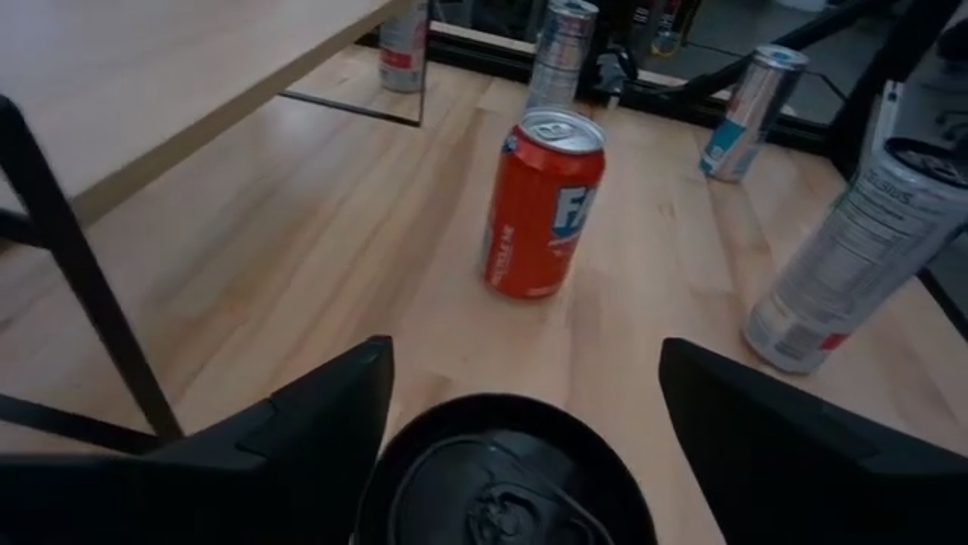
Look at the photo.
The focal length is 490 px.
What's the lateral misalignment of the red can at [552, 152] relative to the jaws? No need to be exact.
Measured left/right from the fingertips, the red can at [552, 152] sits 3 centimetres to the right.
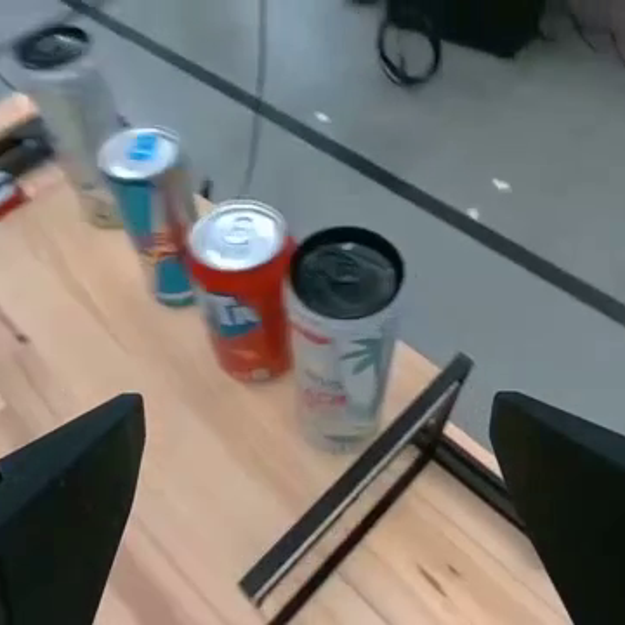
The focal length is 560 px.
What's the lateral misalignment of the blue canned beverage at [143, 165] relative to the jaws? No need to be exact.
Measured left/right from the fingertips, the blue canned beverage at [143, 165] sits 9 centimetres to the left.
